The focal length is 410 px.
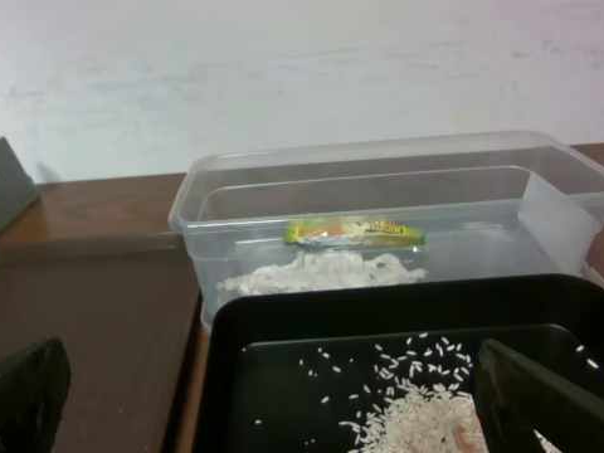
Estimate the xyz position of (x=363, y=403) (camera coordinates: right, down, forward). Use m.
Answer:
(0.039, 0.115, 0.271)

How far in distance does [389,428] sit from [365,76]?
1.472 ft

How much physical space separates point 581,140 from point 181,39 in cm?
58.1

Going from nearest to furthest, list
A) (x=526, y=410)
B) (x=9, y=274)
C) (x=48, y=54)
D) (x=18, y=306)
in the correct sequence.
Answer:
1. (x=526, y=410)
2. (x=18, y=306)
3. (x=9, y=274)
4. (x=48, y=54)

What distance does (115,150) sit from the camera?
1.955 feet

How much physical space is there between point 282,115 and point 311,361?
38.3cm

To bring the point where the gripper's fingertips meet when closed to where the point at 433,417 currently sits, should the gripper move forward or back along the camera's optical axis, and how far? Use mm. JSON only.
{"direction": "forward", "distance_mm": 164}

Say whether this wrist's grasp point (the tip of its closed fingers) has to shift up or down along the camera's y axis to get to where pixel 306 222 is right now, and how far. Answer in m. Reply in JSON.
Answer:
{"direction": "up", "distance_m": 0.038}

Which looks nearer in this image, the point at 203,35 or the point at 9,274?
the point at 9,274

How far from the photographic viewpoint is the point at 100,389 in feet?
0.944

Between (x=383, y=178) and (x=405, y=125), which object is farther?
(x=405, y=125)

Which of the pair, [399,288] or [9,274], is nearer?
[399,288]

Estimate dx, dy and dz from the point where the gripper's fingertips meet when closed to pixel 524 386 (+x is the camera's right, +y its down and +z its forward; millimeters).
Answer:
(48, -6, -19)

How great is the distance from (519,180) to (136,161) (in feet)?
1.655

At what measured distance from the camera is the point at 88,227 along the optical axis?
495 mm

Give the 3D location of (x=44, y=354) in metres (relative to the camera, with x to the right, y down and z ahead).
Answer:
(-0.057, 0.028, 0.086)

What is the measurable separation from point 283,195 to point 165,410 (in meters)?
0.218

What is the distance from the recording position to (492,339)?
0.315 m

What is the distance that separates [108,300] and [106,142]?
314 mm

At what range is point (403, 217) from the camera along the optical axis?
0.933ft

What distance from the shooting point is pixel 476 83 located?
0.573 meters

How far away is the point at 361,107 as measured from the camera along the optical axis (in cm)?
58.2

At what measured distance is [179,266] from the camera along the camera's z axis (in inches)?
16.16

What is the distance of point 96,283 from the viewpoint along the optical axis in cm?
39.3

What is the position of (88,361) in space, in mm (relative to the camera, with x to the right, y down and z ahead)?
(-169, 108, 309)

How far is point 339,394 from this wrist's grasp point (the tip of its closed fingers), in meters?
0.202

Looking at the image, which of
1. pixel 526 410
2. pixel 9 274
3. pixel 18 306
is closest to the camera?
pixel 526 410
